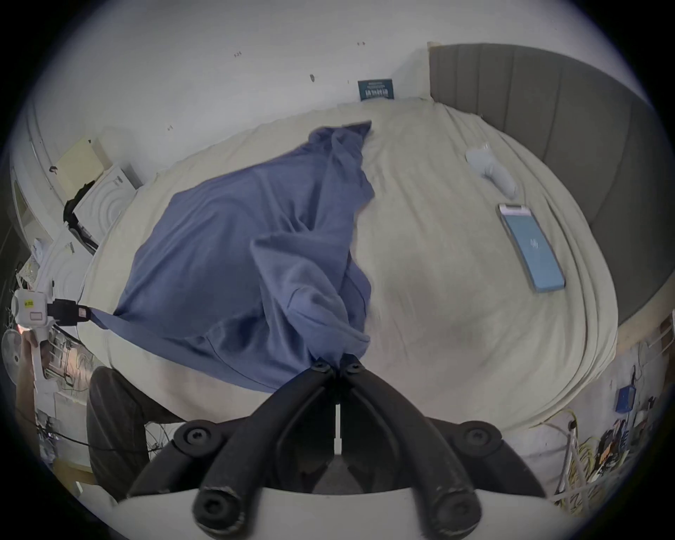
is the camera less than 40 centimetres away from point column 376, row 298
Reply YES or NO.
YES
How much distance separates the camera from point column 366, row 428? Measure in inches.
2.5 inches
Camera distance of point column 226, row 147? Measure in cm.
67.8 centimetres
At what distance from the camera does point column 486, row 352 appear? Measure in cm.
14.5 centimetres
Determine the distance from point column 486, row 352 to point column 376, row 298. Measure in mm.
126 millimetres
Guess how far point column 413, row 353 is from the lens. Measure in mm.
165 millimetres
